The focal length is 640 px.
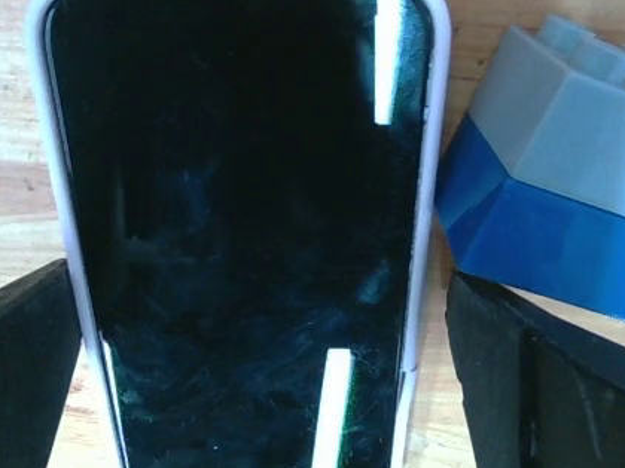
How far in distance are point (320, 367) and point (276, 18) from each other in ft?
0.27

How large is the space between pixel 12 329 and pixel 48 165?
0.135ft

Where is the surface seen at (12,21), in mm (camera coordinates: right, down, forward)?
(-58, -41, 119)

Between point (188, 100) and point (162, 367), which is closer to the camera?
point (188, 100)

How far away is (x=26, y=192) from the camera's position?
13.9cm

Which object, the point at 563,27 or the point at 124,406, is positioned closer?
the point at 563,27

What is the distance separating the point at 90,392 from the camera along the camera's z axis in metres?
0.17

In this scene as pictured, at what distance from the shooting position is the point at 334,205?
0.13m

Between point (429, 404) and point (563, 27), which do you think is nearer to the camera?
point (563, 27)

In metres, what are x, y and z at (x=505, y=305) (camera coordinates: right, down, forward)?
(0.034, 0.012, 0.114)

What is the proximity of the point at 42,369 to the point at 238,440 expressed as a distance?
0.06 meters

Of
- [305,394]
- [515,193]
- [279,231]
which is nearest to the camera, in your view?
[515,193]

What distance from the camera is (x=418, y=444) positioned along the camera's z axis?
181 millimetres

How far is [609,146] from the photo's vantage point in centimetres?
10.0

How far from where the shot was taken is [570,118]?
0.325 ft

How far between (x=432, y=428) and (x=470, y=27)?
108 mm

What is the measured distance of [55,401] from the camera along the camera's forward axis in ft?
0.43

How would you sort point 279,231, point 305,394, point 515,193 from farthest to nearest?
1. point 305,394
2. point 279,231
3. point 515,193

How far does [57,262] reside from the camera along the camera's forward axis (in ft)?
0.46

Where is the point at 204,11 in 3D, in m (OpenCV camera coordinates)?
(-0.019, -0.040, 0.110)

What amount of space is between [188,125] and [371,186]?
0.126ft

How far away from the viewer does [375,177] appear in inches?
5.06

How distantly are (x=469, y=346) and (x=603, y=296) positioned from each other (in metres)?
0.03
